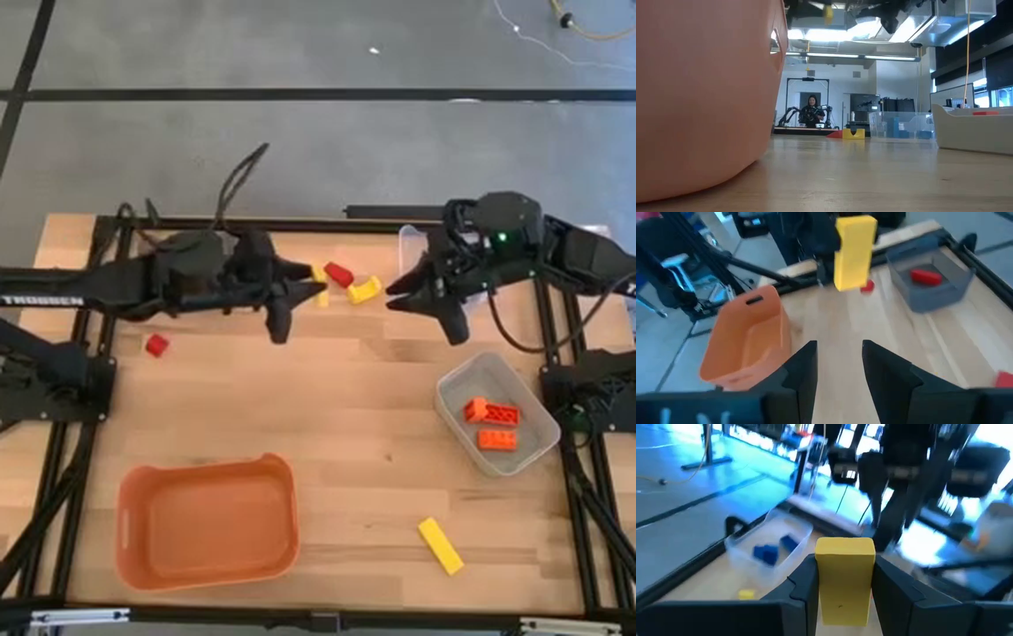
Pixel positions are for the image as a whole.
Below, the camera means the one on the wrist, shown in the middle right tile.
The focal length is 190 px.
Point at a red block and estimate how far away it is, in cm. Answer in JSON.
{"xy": [925, 275], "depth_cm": 48.7}
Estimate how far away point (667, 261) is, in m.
1.741
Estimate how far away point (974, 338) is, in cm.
37.2
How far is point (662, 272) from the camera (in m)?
0.674
